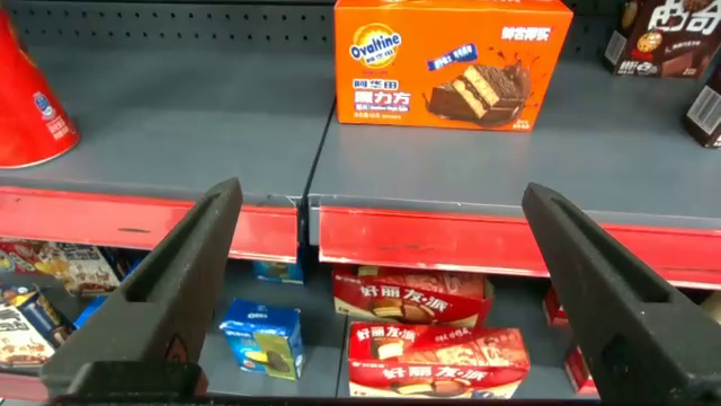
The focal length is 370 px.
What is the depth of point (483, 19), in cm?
26.0
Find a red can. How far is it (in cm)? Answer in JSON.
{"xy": [38, 133], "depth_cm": 28.3}
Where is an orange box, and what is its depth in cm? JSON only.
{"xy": [446, 62], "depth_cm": 28.2}
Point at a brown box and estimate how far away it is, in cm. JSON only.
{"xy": [665, 41], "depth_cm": 37.5}
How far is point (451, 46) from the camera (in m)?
0.273
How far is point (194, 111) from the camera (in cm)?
35.5
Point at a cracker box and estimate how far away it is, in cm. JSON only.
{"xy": [411, 360], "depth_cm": 45.5}
